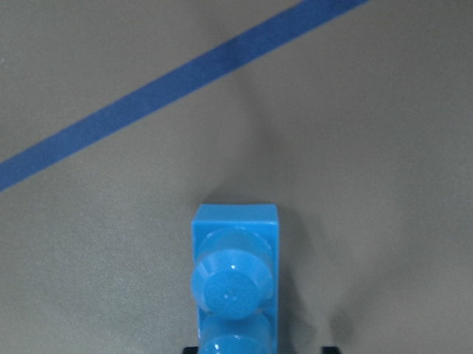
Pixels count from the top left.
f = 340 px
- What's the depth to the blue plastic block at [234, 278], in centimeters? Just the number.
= 11.4
